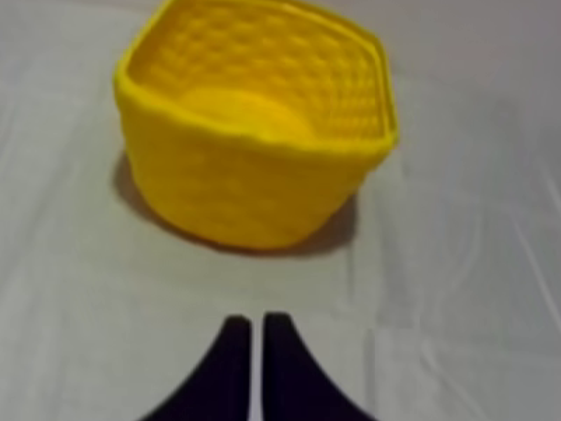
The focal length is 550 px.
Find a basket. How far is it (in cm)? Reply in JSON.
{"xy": [255, 97], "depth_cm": 49.9}
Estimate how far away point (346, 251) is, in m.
0.40
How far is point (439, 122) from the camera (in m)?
0.57
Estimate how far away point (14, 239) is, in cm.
33.1
